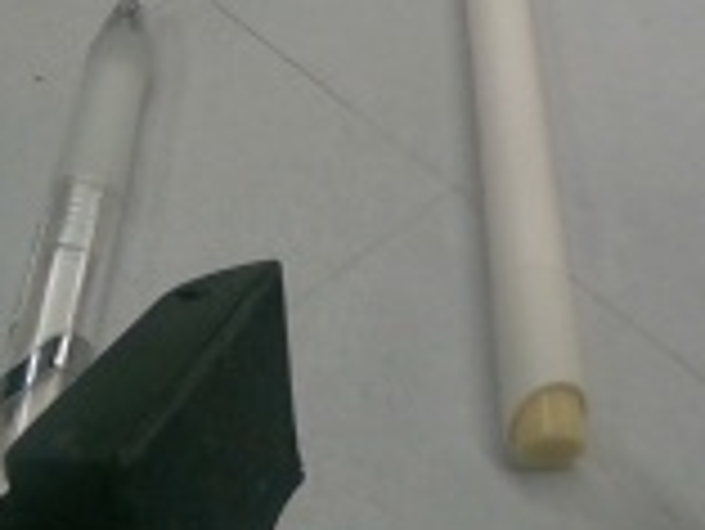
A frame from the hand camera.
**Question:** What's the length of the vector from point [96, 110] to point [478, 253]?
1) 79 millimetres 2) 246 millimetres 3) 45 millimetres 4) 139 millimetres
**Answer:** 1

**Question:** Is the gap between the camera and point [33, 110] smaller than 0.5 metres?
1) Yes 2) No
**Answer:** 1

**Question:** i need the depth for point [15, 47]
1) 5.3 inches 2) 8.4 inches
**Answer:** 2

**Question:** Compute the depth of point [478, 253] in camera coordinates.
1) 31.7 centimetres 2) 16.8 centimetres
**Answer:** 2

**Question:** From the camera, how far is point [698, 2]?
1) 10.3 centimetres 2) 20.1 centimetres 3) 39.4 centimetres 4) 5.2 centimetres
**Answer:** 2

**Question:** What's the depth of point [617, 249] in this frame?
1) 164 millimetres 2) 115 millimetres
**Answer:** 1

